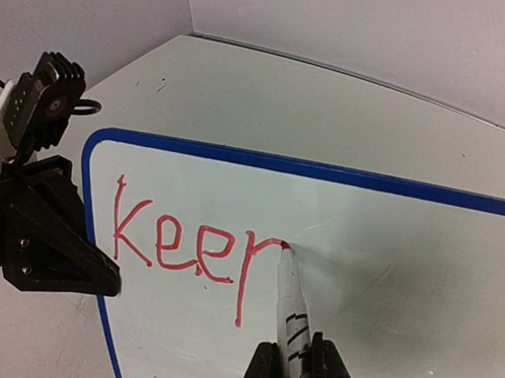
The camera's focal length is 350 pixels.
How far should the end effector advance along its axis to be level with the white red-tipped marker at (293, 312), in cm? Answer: ~1.5 cm
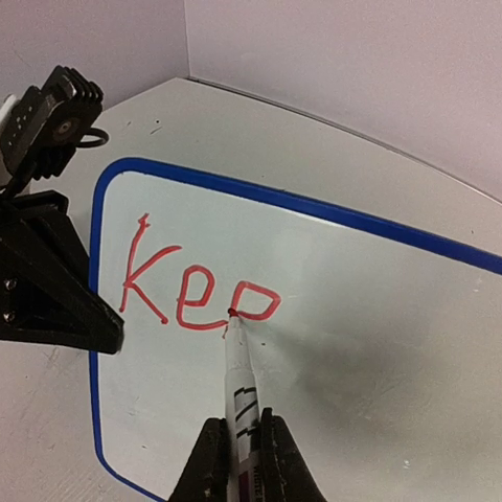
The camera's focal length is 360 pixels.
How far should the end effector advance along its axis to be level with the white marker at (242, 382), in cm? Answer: ~1.5 cm
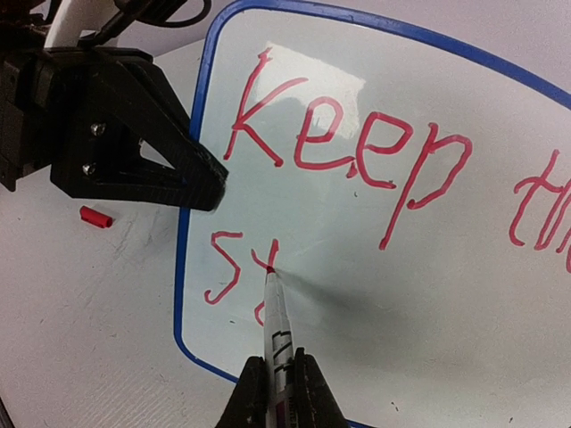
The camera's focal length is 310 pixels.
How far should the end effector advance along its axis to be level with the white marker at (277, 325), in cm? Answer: ~1.4 cm
